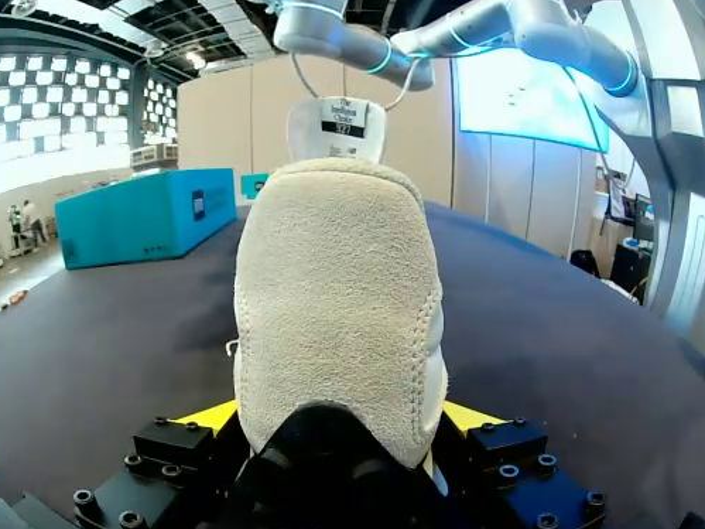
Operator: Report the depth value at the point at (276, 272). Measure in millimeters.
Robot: Its depth is about 74 mm.
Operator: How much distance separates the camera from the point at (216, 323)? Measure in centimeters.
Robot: Close to 23.4 cm.
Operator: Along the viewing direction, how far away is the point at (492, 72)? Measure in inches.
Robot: About 61.4 in.
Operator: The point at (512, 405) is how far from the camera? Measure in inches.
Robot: The camera is 5.6 in from the point at (512, 405).
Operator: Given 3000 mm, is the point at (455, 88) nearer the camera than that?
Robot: yep
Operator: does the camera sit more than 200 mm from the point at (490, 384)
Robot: nope
